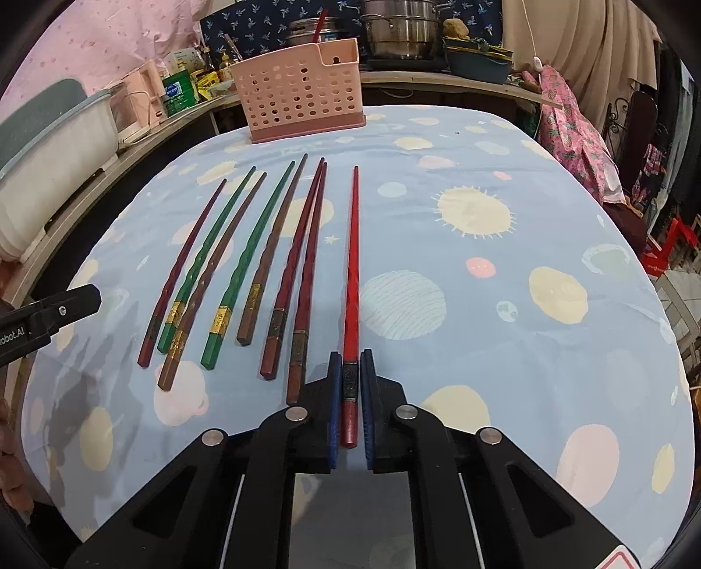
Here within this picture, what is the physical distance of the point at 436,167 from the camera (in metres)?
0.239

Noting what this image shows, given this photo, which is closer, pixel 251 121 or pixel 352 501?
pixel 352 501

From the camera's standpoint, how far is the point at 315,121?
34.5 centimetres

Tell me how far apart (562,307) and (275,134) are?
42.8 cm

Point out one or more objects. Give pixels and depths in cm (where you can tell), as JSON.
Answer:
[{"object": "pink perforated utensil holder", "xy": [301, 94], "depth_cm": 30.7}, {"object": "red stool", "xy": [669, 245]}, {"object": "patterned tablecloth", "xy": [483, 305], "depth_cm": 14.1}, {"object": "bright red chopstick", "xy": [351, 270], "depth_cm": 16.3}]

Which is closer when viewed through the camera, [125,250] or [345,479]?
[345,479]

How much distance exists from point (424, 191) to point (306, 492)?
22.7cm

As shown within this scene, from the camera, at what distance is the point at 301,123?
0.346m

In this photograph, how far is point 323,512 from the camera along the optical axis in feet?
0.288

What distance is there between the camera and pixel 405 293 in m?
0.153

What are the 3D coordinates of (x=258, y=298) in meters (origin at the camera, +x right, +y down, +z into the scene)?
(-0.058, 0.003, 0.160)

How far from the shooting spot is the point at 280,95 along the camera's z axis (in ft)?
1.006

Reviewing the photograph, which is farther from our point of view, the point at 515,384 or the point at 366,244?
the point at 366,244

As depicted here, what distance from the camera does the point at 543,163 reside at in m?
0.248

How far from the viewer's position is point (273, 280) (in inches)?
6.74

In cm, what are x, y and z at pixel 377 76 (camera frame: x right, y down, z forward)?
(7.3, -61.6, 58.5)

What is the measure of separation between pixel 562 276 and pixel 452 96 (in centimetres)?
82.9

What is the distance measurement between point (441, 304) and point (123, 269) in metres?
0.304
